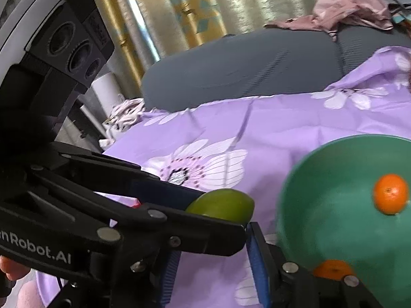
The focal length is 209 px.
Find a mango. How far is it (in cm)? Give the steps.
Location: (222, 206)
Edges: (197, 197), (253, 211)
Apparent span = sqrt((253 - 197)**2 + (211 - 197)**2) = 58 px
Physical span ~ 3.4 cm
Distance from the camera = focal length * physical span / apparent span = 209 * 3.4 / 58 = 12.3 cm
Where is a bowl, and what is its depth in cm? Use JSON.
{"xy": [297, 174], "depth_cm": 18.6}
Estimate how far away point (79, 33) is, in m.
0.065
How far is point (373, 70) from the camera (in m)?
0.388
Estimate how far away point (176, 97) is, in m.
0.742
